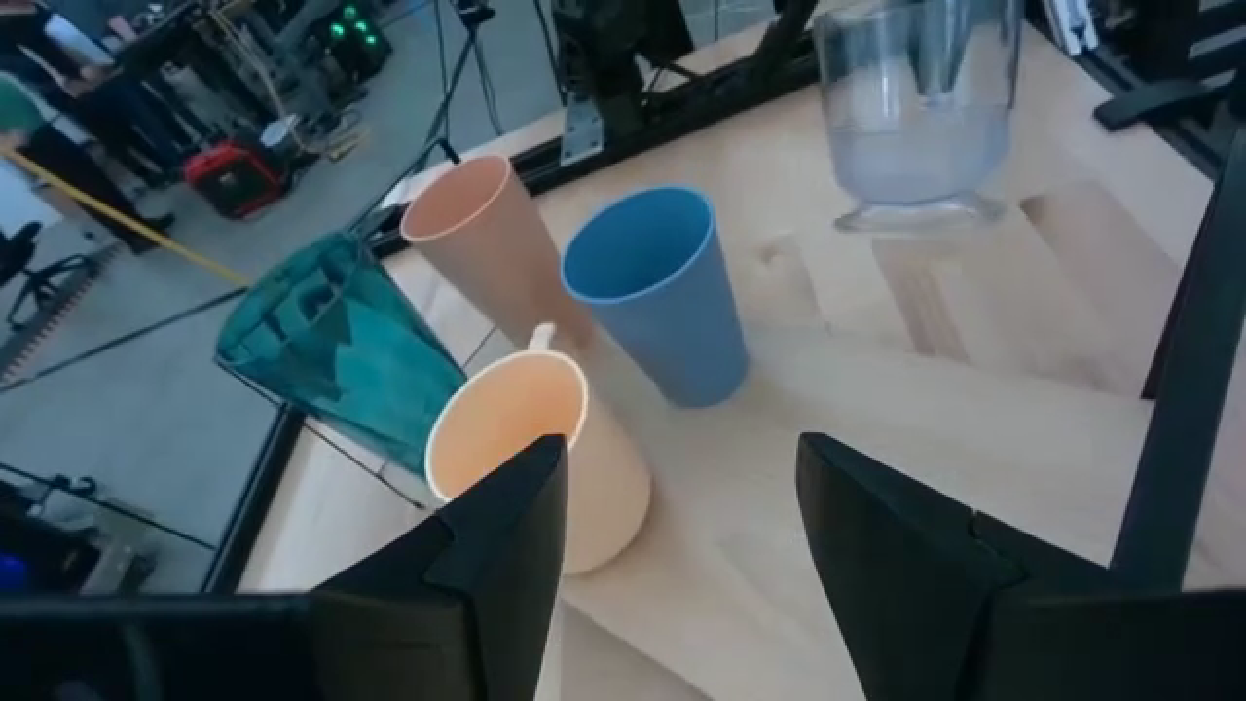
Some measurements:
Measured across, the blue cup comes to 6.8cm.
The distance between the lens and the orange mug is 28.5cm.
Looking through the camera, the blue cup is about 27.9cm away.
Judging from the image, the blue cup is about 11.8cm long.
